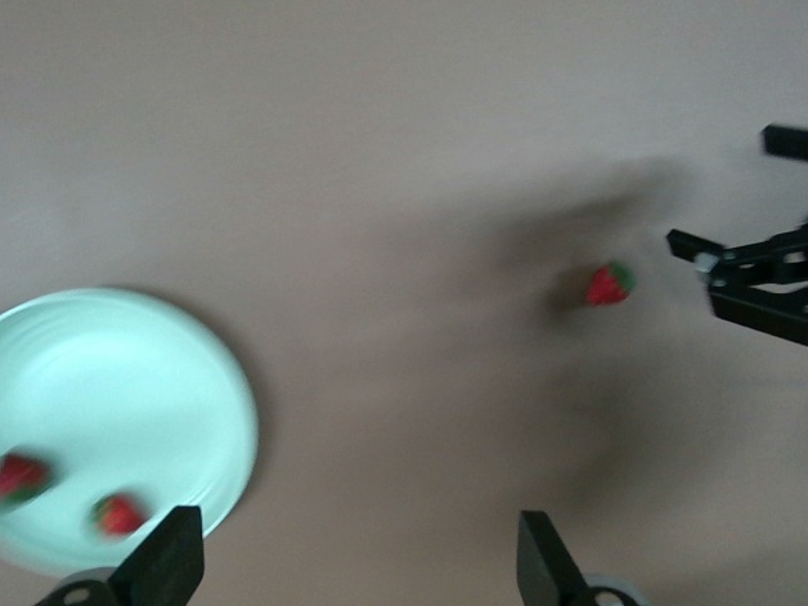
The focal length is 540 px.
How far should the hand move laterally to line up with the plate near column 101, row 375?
19.3 centimeters to the left
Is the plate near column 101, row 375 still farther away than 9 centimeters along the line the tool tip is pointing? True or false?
true
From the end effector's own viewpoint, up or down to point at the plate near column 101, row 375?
up
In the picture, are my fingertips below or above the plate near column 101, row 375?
below
